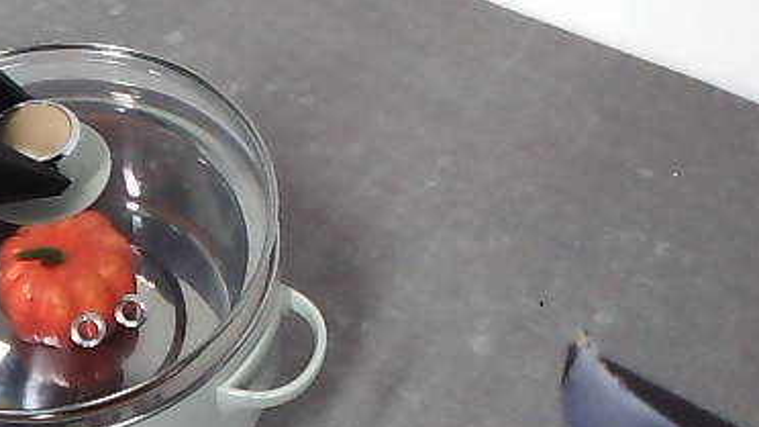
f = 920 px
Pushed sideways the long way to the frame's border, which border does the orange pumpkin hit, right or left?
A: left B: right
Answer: B
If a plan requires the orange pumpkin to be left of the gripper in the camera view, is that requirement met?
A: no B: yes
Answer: B
